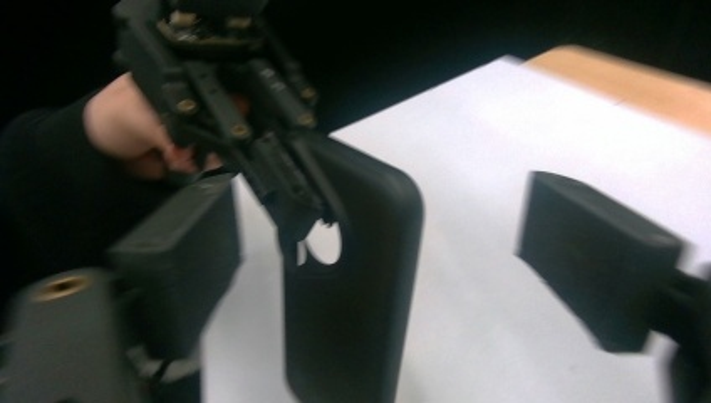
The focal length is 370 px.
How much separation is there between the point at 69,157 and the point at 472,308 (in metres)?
0.301

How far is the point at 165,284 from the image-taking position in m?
0.067

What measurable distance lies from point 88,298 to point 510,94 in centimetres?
50.2

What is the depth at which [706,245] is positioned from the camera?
26.0cm

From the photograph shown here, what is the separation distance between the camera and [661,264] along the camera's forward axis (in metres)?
0.066

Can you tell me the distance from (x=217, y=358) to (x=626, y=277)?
0.317 metres

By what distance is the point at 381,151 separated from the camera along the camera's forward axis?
18.19 inches

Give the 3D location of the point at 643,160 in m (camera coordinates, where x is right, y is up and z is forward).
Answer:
(0.266, 0.038, 0.333)

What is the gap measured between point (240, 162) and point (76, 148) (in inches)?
6.42

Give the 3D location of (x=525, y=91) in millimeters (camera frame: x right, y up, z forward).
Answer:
(220, 141, 468)

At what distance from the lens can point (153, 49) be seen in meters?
0.158

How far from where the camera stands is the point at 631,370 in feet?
0.717

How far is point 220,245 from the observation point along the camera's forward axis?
0.084 m

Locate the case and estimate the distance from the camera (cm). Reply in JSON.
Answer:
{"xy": [352, 277], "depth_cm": 13.2}

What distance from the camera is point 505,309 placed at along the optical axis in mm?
268

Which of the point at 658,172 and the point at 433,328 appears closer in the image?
the point at 433,328

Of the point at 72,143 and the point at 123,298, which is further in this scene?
the point at 72,143

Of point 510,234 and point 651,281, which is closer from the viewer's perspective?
point 651,281
